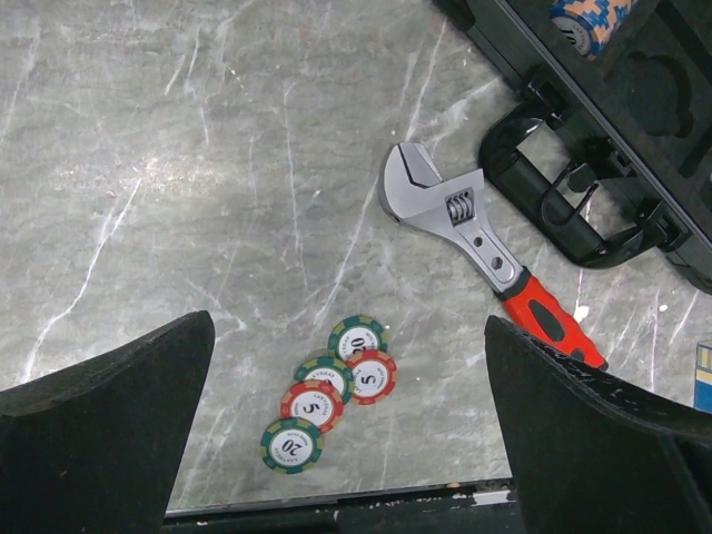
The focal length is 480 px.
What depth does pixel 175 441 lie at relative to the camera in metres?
0.122

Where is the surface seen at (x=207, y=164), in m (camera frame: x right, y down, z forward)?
(-0.086, -0.059, 0.279)

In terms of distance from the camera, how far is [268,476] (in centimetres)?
31.2

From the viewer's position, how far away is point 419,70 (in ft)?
0.996

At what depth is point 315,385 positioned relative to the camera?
304 mm

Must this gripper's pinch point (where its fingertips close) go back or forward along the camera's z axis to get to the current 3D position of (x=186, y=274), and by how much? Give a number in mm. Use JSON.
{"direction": "forward", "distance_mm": 134}

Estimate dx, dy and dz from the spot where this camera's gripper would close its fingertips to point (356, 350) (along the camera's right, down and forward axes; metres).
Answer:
(0.004, 0.036, 0.164)

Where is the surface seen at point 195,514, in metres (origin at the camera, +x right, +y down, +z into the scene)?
(-0.102, 0.157, 0.304)

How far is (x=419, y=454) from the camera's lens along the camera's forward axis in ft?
1.112

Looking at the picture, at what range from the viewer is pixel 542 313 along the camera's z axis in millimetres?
331

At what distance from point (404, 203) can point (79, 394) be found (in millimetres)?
235

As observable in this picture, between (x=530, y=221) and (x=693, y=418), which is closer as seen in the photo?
(x=693, y=418)

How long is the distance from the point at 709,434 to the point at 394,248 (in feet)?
0.842

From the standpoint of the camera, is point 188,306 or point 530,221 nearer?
point 188,306

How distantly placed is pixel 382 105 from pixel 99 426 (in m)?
0.257

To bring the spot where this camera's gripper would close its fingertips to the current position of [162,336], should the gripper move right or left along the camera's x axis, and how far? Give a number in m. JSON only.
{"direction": "left", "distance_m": 0.044}

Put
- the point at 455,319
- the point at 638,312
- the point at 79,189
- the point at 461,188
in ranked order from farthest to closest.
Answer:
the point at 638,312
the point at 455,319
the point at 461,188
the point at 79,189

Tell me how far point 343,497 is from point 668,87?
0.351 metres

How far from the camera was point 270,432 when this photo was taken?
30.5 centimetres

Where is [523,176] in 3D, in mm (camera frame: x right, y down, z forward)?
(108, -58, 306)

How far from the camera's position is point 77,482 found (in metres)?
0.081

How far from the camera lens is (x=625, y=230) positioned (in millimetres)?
324

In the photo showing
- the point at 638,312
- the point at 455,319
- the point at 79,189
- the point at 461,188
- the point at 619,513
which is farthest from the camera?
the point at 638,312

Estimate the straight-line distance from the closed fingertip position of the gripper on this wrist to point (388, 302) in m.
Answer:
0.171

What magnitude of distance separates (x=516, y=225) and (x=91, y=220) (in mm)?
268

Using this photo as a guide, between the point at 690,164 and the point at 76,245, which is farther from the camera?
the point at 690,164

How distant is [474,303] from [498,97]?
0.140 m
